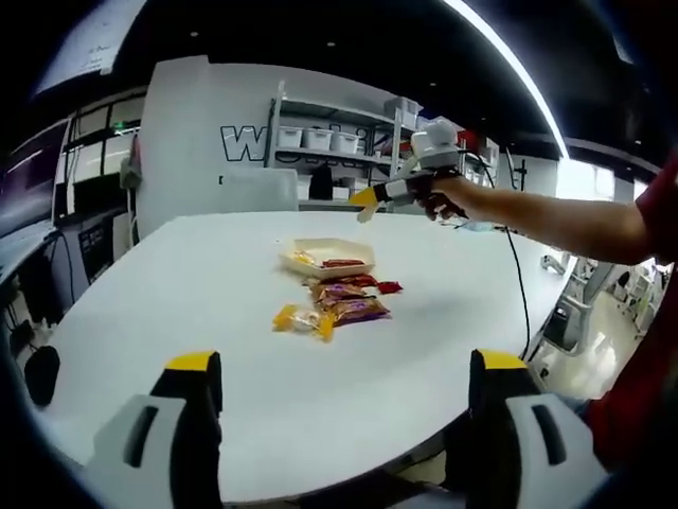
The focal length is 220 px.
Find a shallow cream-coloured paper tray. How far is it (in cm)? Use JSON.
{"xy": [323, 249], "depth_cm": 56.5}
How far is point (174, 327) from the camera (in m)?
0.224
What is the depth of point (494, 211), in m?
0.265
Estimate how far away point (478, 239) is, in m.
1.008
